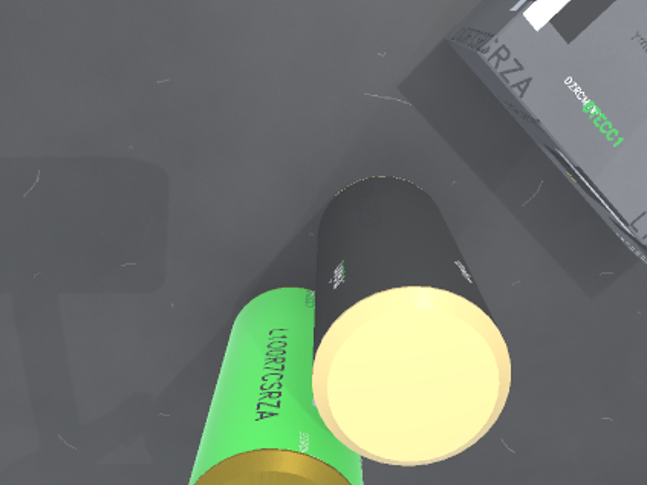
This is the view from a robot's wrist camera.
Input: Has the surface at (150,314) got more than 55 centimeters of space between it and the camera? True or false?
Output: false
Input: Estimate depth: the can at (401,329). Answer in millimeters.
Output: about 198 millimeters
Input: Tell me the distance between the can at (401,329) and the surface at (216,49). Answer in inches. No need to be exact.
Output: about 6 inches
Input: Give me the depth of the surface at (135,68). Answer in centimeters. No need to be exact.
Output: about 31 centimeters
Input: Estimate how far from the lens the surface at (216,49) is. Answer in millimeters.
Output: about 309 millimeters
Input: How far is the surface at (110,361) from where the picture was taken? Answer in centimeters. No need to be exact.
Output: about 35 centimeters
